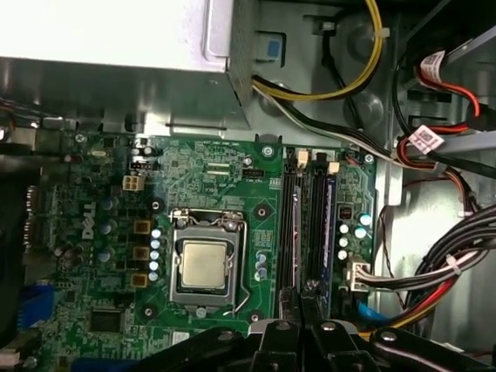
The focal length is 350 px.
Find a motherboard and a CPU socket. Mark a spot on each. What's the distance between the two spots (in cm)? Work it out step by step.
Motherboard: at (177, 237), depth: about 23.8 cm
CPU socket: at (210, 243), depth: about 23.9 cm
Difference in the image plane: about 2.3 cm
Depth difference = 23.9 - 23.8 = 0.1 cm
Total distance = sqrt(difference in the image plane^2 + depth difference^2) = sqrt(2.3^2 + 0.1^2) = 2.3 cm
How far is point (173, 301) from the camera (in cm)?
23.8
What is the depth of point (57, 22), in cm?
10.3
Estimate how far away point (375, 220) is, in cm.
25.3
